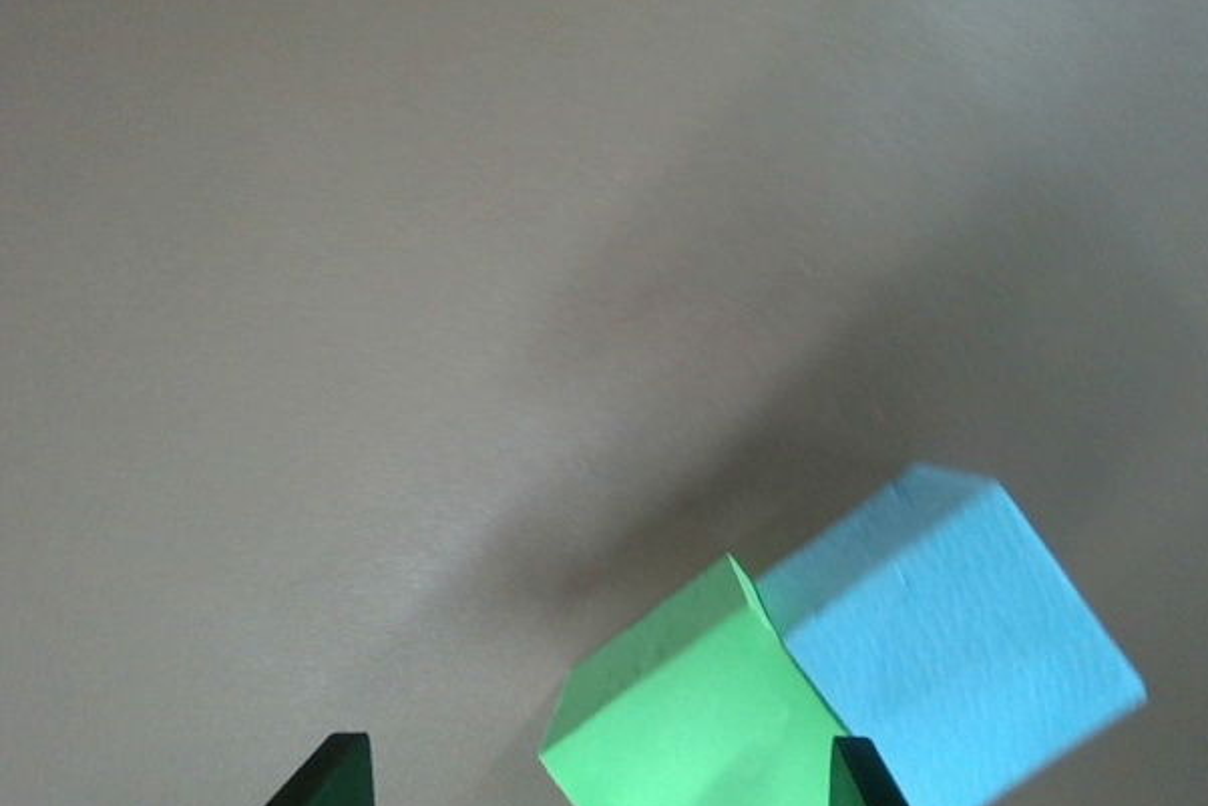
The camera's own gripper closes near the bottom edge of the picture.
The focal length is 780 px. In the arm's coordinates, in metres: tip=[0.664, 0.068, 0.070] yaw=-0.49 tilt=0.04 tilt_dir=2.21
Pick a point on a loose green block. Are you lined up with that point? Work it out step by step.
Loose green block: at (694, 790)
Where the gripper would land: (607, 751)
Gap right in the image: about 0.020 m
Gap up in the image: about -0.010 m
Image right, in the arm's axes = (cos(yaw), sin(yaw)) = (cos(-0.49), sin(-0.49)) = (0.882, -0.471)
Image up, in the arm's axes = (-sin(yaw), cos(yaw)) = (0.471, 0.882)
Move = gap right * image right + gap up * image up = 0.020 * (0.882, -0.471) + (-0.010) * (0.471, 0.882) = (0.013, -0.018) m
Goal = tip + move = (0.664, 0.068) + (0.013, -0.018) = (0.677, 0.050) m
Distance to move = sqrt(0.013^2 + (-0.018)^2) = 0.022 m
Lined up (within 0.02 m)? 0.022 >= 0.02, so no
